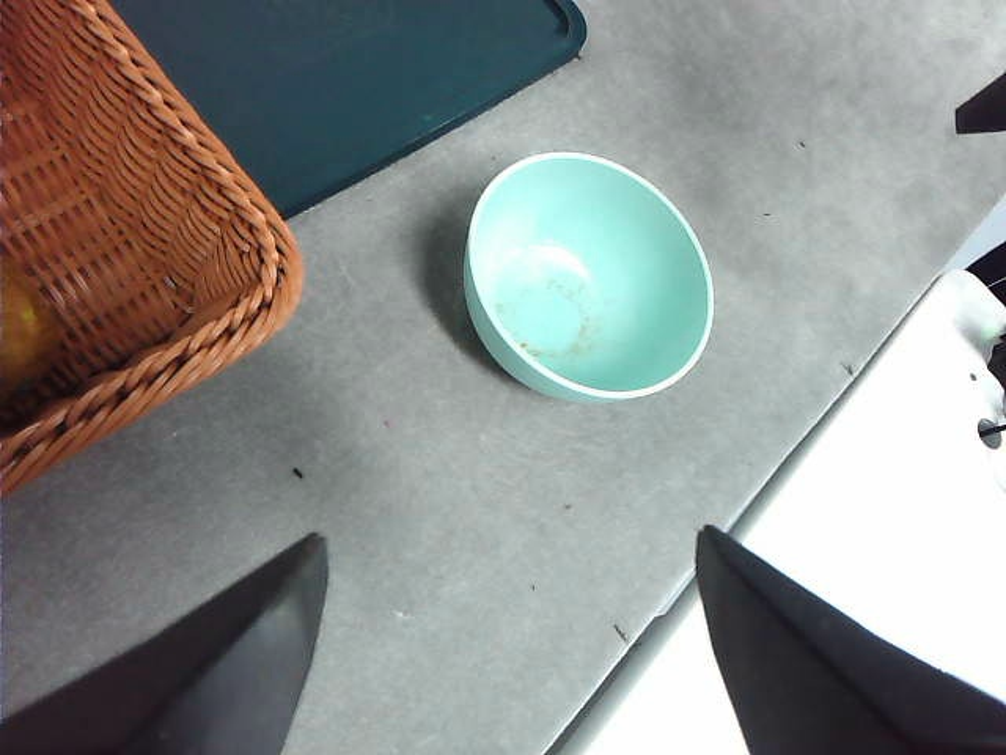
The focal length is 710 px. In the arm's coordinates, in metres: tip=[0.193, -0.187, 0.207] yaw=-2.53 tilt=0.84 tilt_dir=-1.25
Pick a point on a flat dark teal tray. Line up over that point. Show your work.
Flat dark teal tray: pixel (363, 81)
Spot straight below the gripper: (377, 642)
Gap right in the picture ≈ -0.029 m
Gap up in the picture ≈ 0.267 m
Picture right, in the arm's axes = (cos(yaw), sin(yaw)) = (cos(-2.53), sin(-2.53)) = (-0.819, -0.574)
Picture up, in the arm's axes = (-sin(yaw), cos(yaw)) = (0.574, -0.819)
Move = gap right × picture right + gap up × picture up = -0.029 × (-0.819, -0.574) + 0.267 × (0.574, -0.819) = (0.177, -0.202) m
Goal = tip + move = (0.193, -0.187) + (0.177, -0.202) = (0.370, -0.389) m
Length of the move = √(0.177² + (-0.202)²) = 0.269 m
Lined up to begin with (within 0.02 m)? 0.269 ≥ 0.02, so no
